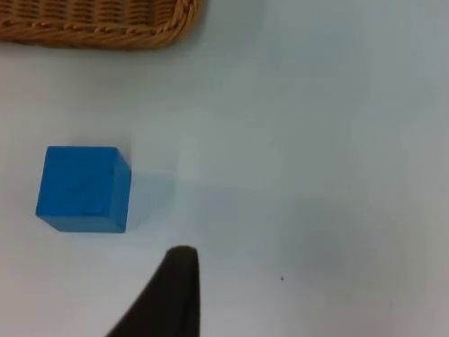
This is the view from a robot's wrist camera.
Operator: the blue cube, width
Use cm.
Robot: 6.4 cm
